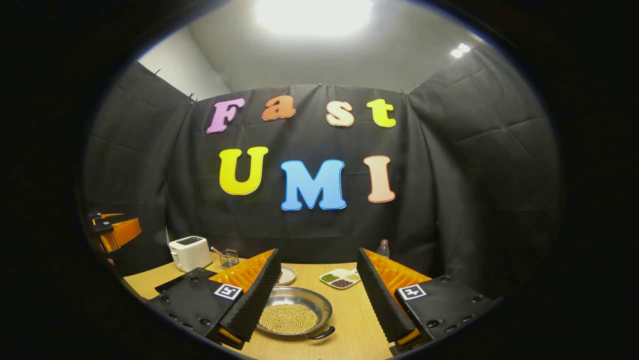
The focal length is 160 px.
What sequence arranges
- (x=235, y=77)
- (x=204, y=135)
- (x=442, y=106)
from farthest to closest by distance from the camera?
1. (x=235, y=77)
2. (x=204, y=135)
3. (x=442, y=106)

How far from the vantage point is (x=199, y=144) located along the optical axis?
2.887 feet

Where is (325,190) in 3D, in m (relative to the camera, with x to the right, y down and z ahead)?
(0.027, 0.039, 0.869)

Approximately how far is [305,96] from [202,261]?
1307 millimetres

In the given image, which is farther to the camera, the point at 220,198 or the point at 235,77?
the point at 235,77

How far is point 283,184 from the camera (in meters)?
0.870

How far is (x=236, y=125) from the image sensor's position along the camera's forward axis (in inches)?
36.29

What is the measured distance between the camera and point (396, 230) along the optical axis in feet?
2.768

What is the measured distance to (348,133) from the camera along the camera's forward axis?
933 mm

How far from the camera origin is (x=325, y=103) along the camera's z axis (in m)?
0.968

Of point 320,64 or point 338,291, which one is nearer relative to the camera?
point 338,291

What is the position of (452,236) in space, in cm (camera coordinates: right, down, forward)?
(68.5, 31.2, 58.3)

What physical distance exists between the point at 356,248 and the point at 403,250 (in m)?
0.306

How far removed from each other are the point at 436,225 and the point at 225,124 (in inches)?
61.90

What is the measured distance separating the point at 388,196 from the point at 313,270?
2.041ft

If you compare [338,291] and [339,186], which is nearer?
[338,291]

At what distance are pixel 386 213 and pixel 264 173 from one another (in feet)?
2.440

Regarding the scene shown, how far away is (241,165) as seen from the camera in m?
0.882

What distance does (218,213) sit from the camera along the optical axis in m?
0.832

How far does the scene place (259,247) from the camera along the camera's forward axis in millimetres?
817

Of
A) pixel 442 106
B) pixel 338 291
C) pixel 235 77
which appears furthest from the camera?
pixel 235 77

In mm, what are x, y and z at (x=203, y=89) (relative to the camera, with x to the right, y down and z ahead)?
(-1718, -1569, 1466)

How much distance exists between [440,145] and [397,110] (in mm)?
450
